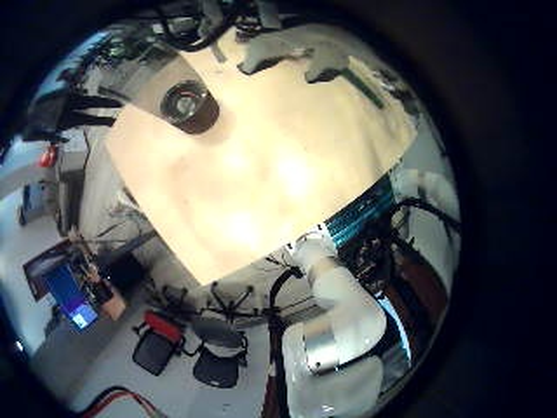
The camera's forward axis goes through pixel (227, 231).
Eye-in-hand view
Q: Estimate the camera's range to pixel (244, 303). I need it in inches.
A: 56
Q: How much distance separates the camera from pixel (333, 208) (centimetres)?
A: 27
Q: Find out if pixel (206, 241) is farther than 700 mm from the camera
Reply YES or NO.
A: NO
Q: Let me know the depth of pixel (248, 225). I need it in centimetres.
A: 34
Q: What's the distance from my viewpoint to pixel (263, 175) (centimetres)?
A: 29
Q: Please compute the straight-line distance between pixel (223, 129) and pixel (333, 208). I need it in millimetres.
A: 337
